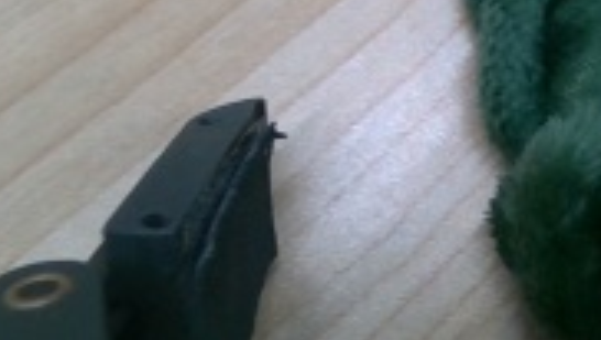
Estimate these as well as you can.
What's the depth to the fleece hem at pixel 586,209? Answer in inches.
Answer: 3.3 in
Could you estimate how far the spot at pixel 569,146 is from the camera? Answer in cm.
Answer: 8.3 cm
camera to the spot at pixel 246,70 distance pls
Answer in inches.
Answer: 4.7 in
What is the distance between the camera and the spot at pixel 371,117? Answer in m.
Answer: 0.115 m
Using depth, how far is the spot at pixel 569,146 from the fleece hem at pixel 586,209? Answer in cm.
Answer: 0.8 cm
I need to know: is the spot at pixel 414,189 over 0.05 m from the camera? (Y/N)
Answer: Y
